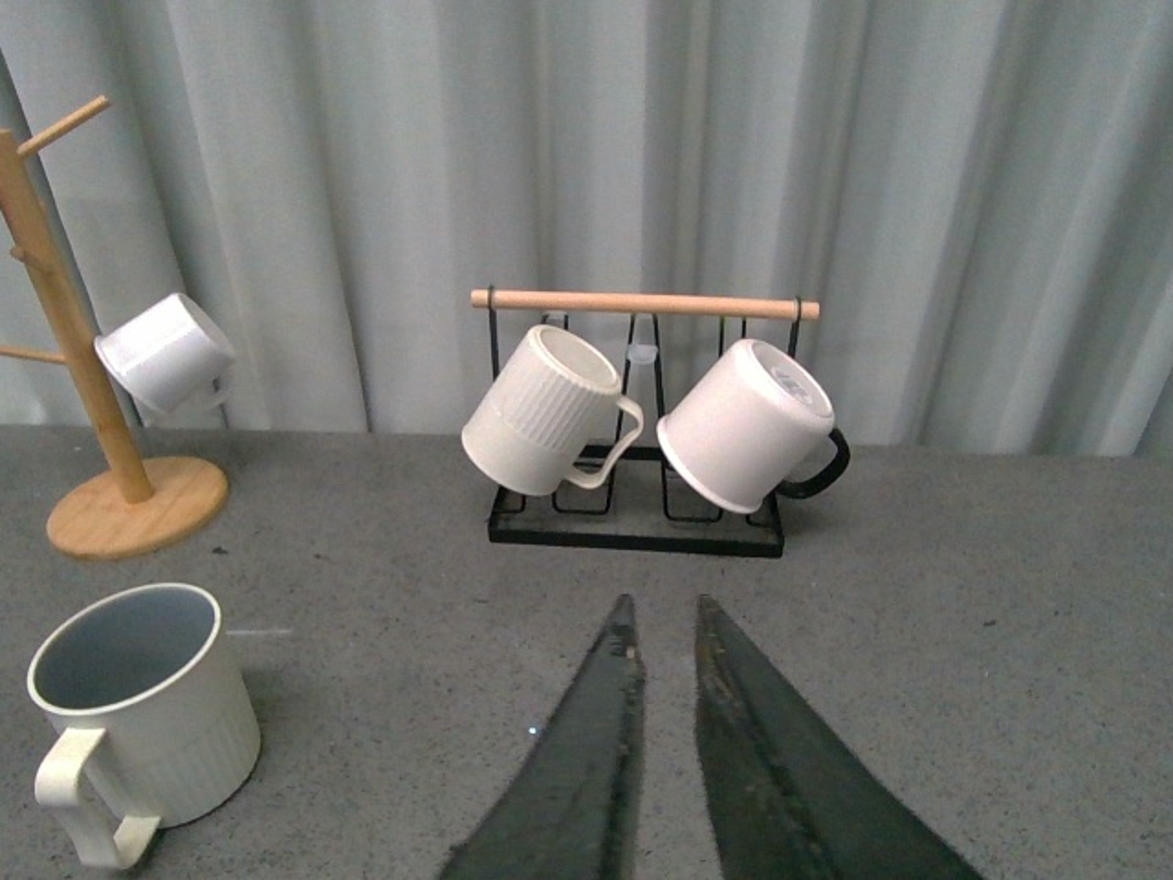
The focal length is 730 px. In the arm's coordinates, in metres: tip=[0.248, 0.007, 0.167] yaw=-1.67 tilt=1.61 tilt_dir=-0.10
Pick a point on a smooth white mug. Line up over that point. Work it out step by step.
Smooth white mug: at (750, 428)
Where the gripper would land: below the picture
Offset right in the picture ≈ 0.089 m
Offset up in the picture ≈ 0.339 m
Picture right, in the arm's axes = (cos(yaw), sin(yaw)) = (cos(-1.67), sin(-1.67)) = (-0.099, -0.995)
Picture up, in the arm's axes = (-sin(yaw), cos(yaw)) = (0.995, -0.099)
Move = offset right × picture right + offset up × picture up = 0.089 × (-0.099, -0.995) + 0.339 × (0.995, -0.099) = (0.328, -0.122) m
New position = tip + move = (0.248, 0.007) + (0.328, -0.122) = (0.576, -0.115) m
Distance to move = √(0.328² + (-0.122)²) = 0.350 m
Lined up before moving (within 0.02 m)? 0.350 ≥ 0.02, so no
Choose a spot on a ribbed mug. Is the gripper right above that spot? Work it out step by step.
Ribbed mug: at (547, 409)
Where the gripper would land: below the picture
Offset right in the picture ≈ -0.041 m
Offset up in the picture ≈ 0.360 m
Picture right, in the arm's axes = (cos(yaw), sin(yaw)) = (cos(-1.67), sin(-1.67)) = (-0.099, -0.995)
Picture up, in the arm's axes = (-sin(yaw), cos(yaw)) = (0.995, -0.099)
Move = offset right × picture right + offset up × picture up = -0.041 × (-0.099, -0.995) + 0.360 × (0.995, -0.099) = (0.362, 0.005) m
New position = tip + move = (0.248, 0.007) + (0.362, 0.005) = (0.610, 0.012) m
Distance to move = √(0.362² + 0.005²) = 0.362 m
Lined up (within 0.02 m)? 0.362 ≥ 0.02, so no
